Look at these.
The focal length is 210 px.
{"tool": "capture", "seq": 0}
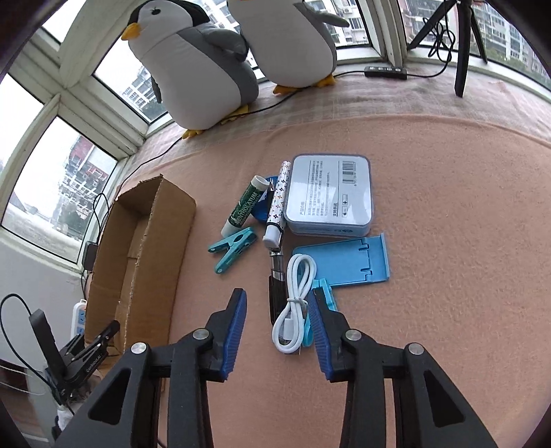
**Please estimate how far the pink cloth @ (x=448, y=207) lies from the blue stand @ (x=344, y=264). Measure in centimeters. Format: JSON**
{"result_cm": 10.9}

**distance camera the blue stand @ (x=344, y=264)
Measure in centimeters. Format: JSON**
{"result_cm": 16.0}

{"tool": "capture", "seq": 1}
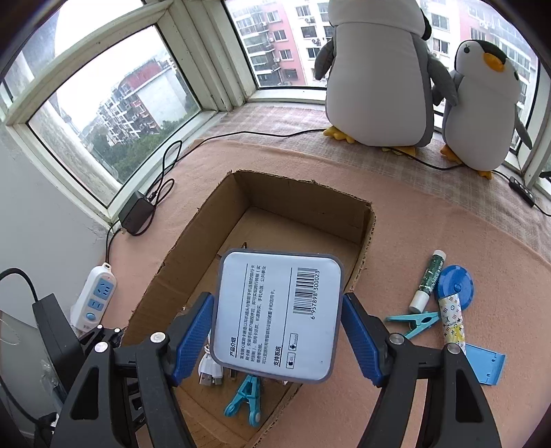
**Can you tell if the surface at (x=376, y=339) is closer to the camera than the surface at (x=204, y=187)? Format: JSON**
{"result": true}

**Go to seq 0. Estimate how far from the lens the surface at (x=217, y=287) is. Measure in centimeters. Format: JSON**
{"result_cm": 20.8}

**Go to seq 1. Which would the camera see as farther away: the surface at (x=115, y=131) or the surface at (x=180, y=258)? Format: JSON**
{"result": "surface at (x=115, y=131)"}

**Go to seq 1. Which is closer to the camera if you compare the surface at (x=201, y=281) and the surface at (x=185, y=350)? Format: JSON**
{"result": "surface at (x=185, y=350)"}

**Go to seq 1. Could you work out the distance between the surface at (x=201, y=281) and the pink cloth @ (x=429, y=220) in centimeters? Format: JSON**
{"result_cm": 29.0}

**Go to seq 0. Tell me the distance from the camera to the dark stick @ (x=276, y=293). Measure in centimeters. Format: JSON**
{"result_cm": 16.7}

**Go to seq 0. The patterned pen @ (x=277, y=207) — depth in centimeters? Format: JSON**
{"result_cm": 16.3}

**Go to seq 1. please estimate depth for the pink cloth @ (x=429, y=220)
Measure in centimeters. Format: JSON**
{"result_cm": 20.8}

